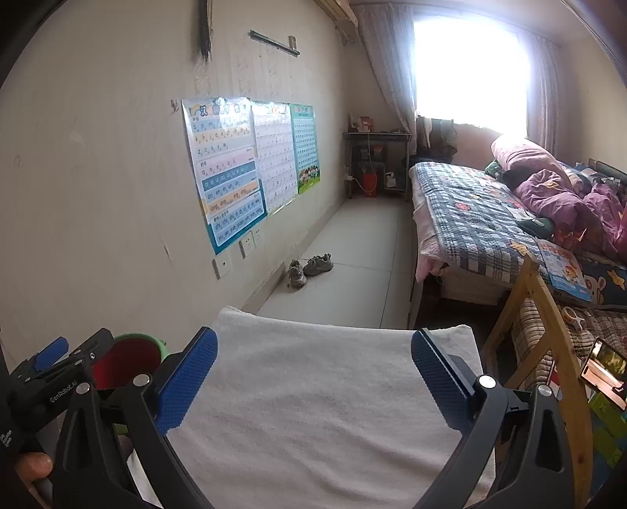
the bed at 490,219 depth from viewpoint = 74.3 cm.
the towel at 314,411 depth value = 31.1 cm.
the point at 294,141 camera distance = 131.6 cm.
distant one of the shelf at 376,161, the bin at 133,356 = The shelf.
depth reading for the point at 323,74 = 154.9 cm.
